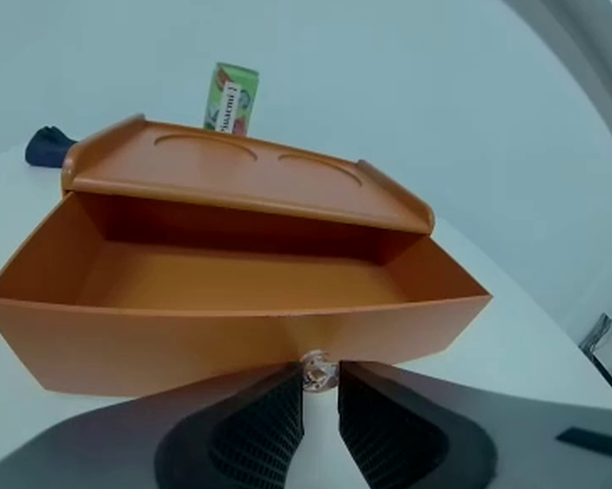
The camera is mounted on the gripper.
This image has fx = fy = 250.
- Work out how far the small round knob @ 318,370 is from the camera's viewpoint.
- 0.106 m
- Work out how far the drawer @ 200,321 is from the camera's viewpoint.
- 0.093 m
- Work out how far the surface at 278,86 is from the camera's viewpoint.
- 0.444 m
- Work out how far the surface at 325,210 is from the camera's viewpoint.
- 0.152 m
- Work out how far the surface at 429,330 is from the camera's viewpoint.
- 0.133 m
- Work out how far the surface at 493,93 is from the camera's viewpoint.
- 0.478 m
